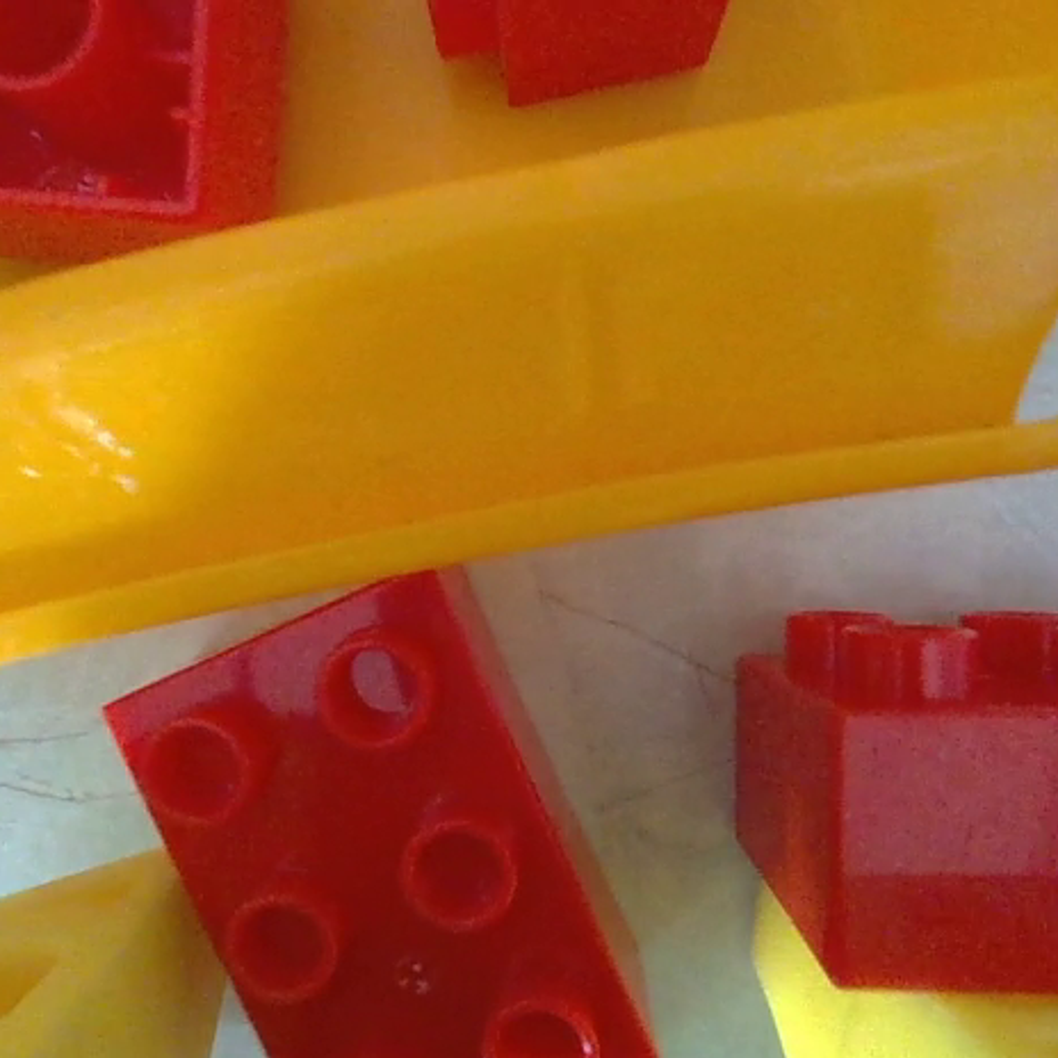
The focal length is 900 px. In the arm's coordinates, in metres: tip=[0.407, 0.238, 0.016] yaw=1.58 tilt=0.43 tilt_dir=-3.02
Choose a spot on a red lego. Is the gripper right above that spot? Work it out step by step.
Red lego: at (377, 842)
Spot straight below the gripper: (493, 888)
Error right in the image ~ -0.008 m
Error up in the image ~ 0.011 m
Image right, in the arm's axes = (cos(yaw), sin(yaw)) = (cos(1.58), sin(1.58)) = (-0.009, 1.000)
Image up, in the arm's axes = (-sin(yaw), cos(yaw)) = (-1.000, -0.009)
Move = error right * image right + error up * image up = -0.008 * (-0.009, 1.000) + 0.011 * (-1.000, -0.009) = (-0.011, -0.008) m
Goal = tip + move = (0.407, 0.238) + (-0.011, -0.008) = (0.396, 0.230) m
Distance to move = sqrt((-0.011)**2 + (-0.008)**2) = 0.014 m
Lined up (within 0.02 m)? 0.014 < 0.02, so yes
